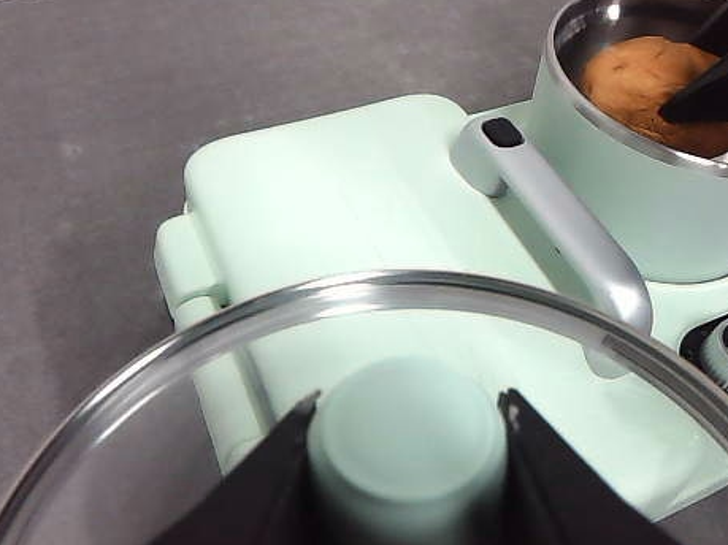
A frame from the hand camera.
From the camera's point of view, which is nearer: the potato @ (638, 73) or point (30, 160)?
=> The potato @ (638, 73)
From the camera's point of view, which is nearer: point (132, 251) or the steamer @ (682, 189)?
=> The steamer @ (682, 189)
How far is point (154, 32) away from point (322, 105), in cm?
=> 16.0 cm
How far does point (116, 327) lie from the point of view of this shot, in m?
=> 0.417 m
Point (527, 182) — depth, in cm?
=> 33.1 cm
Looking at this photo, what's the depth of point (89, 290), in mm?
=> 432 mm
